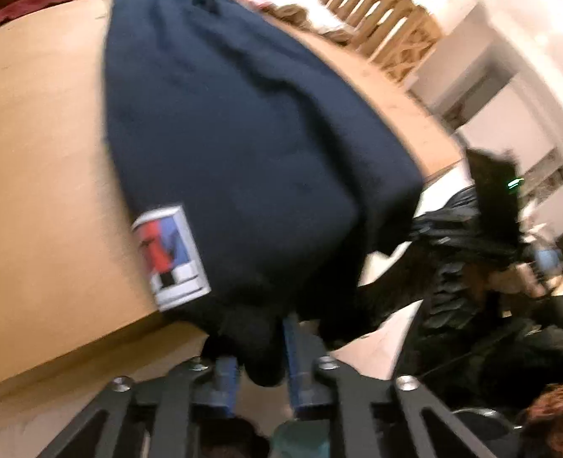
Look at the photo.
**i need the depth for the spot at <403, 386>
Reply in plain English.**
It's 6.1 cm away.

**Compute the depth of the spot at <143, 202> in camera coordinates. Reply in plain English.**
Around 9.1 cm.

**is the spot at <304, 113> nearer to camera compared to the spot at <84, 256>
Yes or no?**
no

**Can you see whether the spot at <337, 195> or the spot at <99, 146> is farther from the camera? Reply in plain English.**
The spot at <337, 195>.

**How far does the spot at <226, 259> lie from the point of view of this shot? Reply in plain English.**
9.5 cm.

